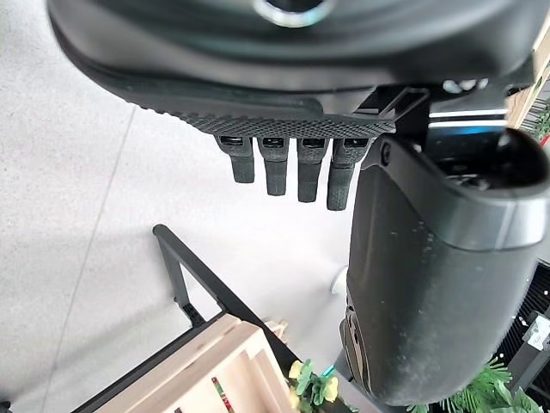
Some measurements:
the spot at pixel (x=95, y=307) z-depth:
23in
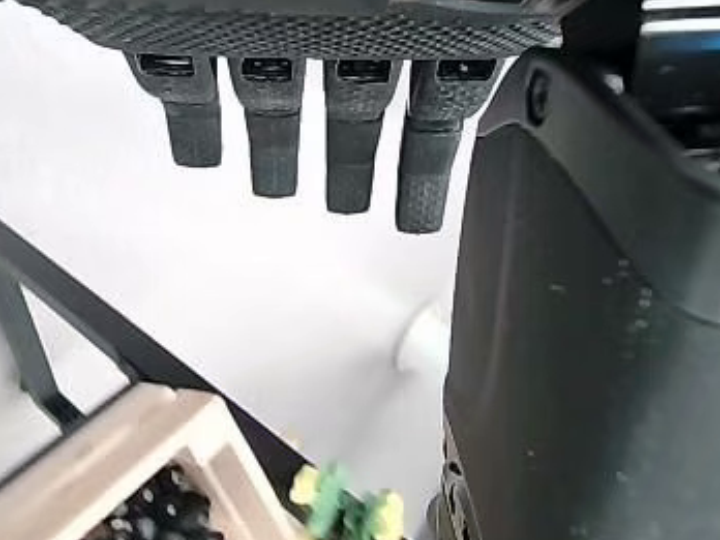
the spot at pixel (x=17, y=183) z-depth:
25in
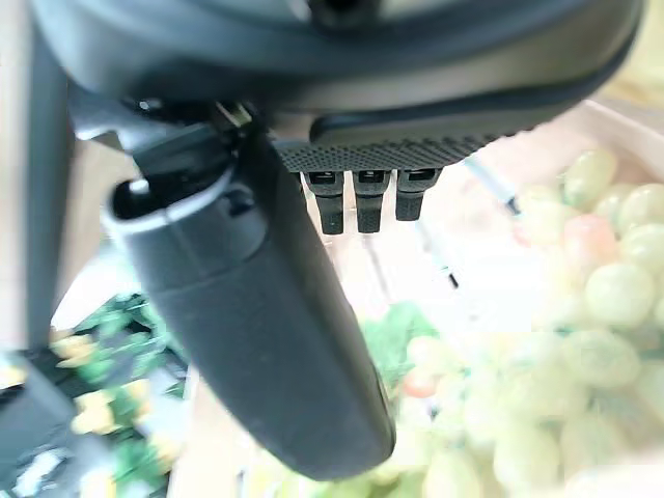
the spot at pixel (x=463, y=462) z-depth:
6in
